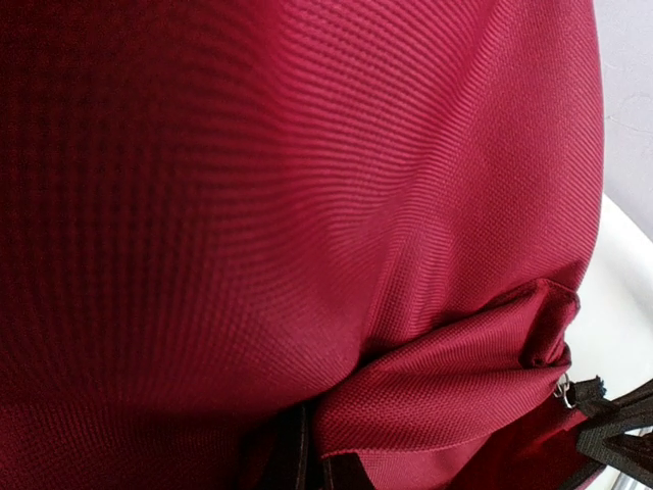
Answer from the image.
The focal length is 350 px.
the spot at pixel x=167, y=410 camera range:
66 mm
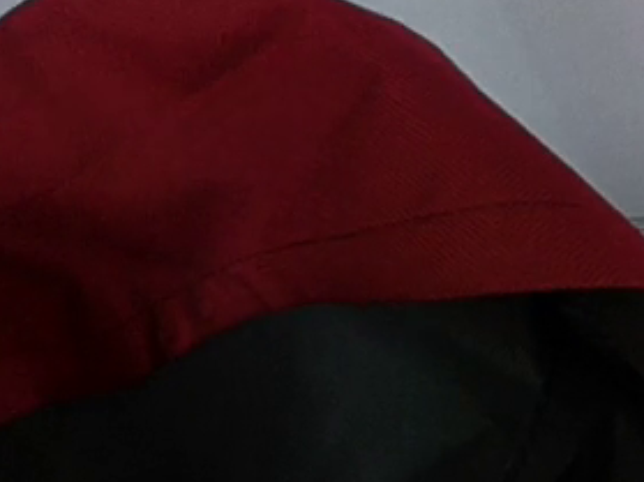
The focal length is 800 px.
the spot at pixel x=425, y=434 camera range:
215 mm
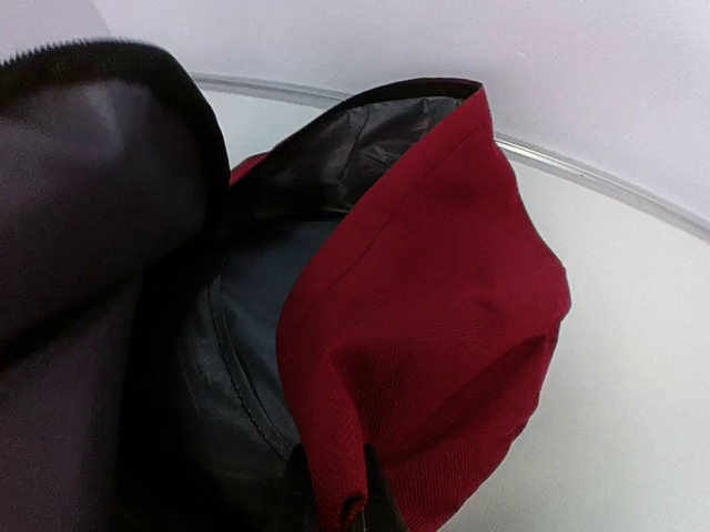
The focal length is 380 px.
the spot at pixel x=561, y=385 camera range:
247 mm
